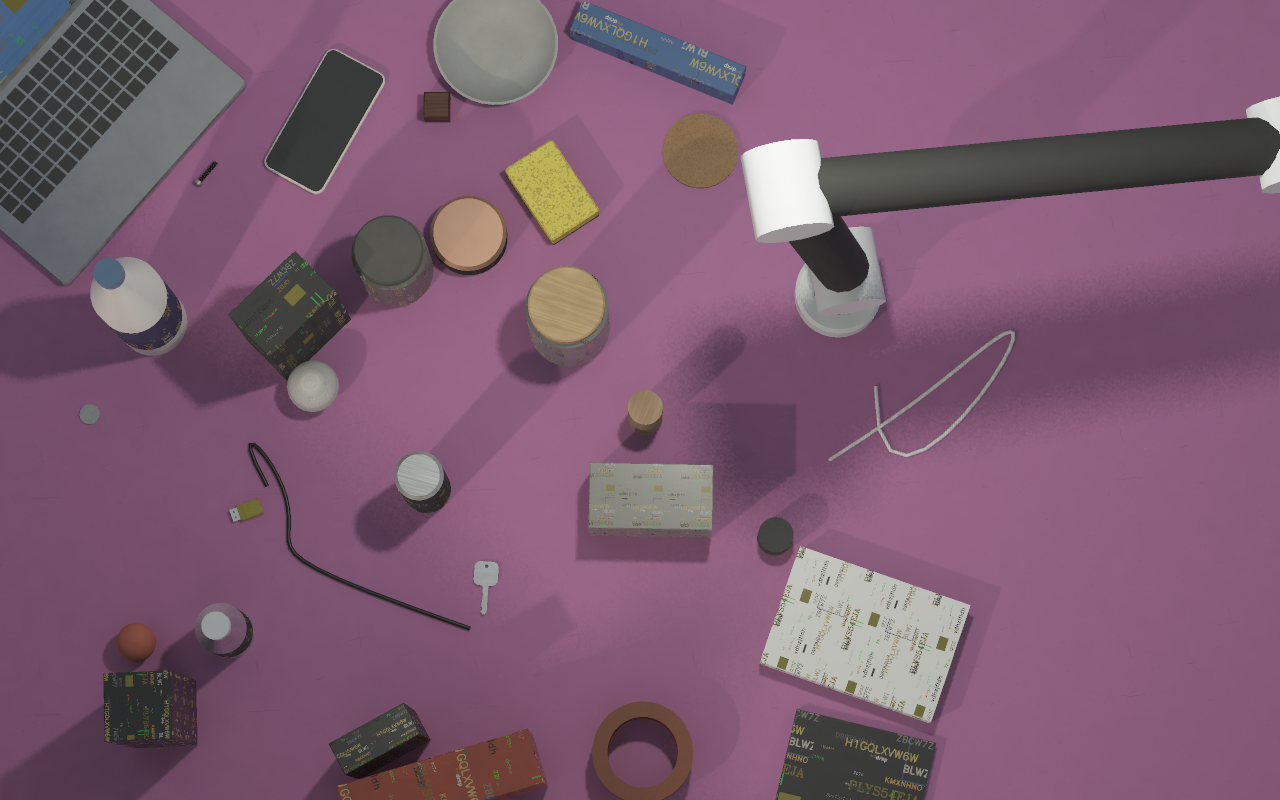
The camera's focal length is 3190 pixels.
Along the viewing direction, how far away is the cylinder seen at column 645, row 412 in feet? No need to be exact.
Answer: roughly 11 ft
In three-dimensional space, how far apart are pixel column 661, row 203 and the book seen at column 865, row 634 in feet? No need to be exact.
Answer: roughly 2 ft
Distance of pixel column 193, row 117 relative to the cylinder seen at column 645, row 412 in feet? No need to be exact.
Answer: roughly 2 ft
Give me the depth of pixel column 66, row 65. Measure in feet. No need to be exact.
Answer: roughly 12 ft
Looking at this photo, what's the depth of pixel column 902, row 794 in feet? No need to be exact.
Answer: roughly 11 ft
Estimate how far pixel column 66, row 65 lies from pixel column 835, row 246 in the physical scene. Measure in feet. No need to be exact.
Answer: roughly 3 ft
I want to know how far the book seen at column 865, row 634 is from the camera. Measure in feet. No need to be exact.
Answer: roughly 11 ft
